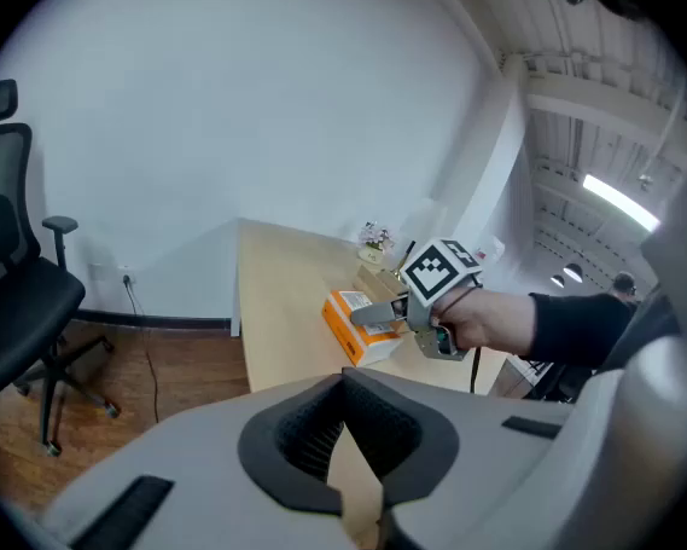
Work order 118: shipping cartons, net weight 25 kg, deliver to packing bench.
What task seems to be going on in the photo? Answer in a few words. Handling boxes on a table with grippers
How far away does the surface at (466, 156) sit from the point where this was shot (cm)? around 113.7 centimetres
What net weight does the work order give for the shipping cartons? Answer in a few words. 25 kg
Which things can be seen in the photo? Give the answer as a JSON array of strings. ["table", "orange and white box", "brown box", "flowers", "office chair", "power cord", "hand-held gripper with marker cube", "person's arm", "ceiling lights"]
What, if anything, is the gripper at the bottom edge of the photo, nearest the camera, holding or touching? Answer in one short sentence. It doesn't appear to be holding anything.
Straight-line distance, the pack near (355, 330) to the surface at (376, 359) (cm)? around 9.3 centimetres
